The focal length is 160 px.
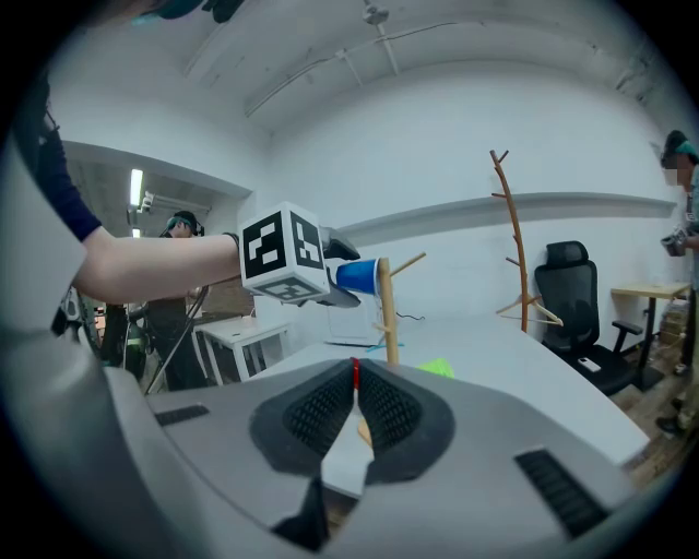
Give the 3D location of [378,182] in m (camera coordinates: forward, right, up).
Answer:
(1.129, 0.178, 0.702)

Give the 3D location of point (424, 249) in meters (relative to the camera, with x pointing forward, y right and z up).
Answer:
(1.130, 0.505, 0.195)

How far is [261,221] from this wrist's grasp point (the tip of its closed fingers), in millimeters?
138

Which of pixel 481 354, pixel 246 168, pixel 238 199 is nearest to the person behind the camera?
pixel 481 354

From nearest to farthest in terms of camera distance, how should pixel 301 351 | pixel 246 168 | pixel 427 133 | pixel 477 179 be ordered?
pixel 301 351 → pixel 477 179 → pixel 427 133 → pixel 246 168

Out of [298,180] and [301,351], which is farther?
[298,180]

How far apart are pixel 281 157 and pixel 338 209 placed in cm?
117.1

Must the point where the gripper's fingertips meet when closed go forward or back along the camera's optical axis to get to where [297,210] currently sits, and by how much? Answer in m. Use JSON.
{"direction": "forward", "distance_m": 0.044}

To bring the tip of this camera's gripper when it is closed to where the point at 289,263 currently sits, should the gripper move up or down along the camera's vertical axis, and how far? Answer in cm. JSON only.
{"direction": "up", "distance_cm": 6.3}

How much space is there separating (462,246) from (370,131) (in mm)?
1214

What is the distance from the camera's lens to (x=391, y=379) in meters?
0.076

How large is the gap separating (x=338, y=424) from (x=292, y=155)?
84.48 inches

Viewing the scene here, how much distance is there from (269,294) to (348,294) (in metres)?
0.130

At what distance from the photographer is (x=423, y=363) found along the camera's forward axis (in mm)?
496

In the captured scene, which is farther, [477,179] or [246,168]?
[246,168]

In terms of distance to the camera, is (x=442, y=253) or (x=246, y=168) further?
(x=246, y=168)

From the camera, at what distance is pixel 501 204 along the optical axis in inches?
34.49

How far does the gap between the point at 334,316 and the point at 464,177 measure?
1.184 meters

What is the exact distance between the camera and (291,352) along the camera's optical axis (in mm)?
1449

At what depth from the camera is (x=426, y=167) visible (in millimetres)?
977

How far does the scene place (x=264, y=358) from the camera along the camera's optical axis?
1.687 meters

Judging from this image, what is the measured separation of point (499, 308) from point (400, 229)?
2.994ft

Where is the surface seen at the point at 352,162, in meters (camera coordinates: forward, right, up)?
(1.219, -0.021, 0.963)

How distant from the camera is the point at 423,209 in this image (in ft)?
3.355

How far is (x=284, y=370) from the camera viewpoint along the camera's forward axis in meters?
0.541

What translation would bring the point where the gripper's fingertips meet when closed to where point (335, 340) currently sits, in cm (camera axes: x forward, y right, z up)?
(65.0, -8.4, -25.4)

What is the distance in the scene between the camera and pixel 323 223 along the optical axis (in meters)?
1.332
